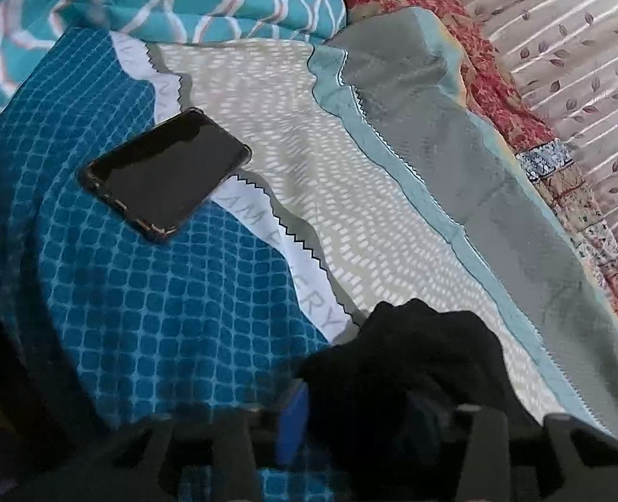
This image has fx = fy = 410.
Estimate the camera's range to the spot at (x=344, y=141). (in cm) approx. 50.3 cm
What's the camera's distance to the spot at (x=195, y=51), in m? approx. 0.383 m
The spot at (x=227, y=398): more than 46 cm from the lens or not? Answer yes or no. no
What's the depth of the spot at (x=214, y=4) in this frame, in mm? approx. 382 mm
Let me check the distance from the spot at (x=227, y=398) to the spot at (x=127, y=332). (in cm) approx. 6.0 cm
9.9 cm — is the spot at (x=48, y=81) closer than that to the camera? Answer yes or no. no
